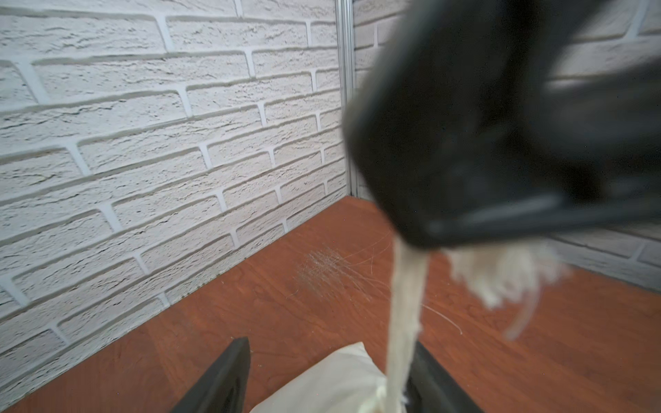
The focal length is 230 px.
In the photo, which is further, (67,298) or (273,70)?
(273,70)

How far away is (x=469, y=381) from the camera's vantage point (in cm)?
29.6

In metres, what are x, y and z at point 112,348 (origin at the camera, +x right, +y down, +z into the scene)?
(-0.362, 0.215, 0.393)

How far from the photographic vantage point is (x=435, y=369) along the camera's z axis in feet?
0.24

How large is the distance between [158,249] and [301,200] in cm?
34.9

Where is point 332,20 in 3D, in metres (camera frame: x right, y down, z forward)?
(0.018, -0.455, 0.583)

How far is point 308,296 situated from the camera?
0.44m

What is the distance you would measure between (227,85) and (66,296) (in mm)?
426

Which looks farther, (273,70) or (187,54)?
(273,70)

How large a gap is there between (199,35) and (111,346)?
0.52m

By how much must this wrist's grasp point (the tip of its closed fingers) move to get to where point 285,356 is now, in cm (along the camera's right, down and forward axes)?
(-6.1, 15.2, 25.4)

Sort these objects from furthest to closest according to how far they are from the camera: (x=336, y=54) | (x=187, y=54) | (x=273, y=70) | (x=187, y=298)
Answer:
(x=336, y=54)
(x=273, y=70)
(x=187, y=298)
(x=187, y=54)

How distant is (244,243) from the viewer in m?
0.57

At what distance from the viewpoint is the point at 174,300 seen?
484 millimetres

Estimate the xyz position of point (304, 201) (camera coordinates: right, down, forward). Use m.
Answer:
(-0.060, -0.031, 0.674)

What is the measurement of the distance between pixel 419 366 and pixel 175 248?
0.51 m

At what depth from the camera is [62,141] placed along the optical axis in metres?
0.32

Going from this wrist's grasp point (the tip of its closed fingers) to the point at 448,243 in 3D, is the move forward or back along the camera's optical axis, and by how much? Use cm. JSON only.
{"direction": "back", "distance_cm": 6.9}

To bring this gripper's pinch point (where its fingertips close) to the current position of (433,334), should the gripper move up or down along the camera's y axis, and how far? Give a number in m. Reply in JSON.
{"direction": "down", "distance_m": 0.121}

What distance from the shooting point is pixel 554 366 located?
11.79 inches

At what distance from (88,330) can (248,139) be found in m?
0.43

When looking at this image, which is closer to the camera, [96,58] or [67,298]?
[96,58]

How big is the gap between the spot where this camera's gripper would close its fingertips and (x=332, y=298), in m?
0.35

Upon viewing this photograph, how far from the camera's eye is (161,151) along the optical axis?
40.4 centimetres

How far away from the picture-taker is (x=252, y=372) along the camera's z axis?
33.6 cm

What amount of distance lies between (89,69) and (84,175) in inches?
5.50

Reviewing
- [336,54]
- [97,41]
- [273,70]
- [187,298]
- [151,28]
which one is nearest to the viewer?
[97,41]
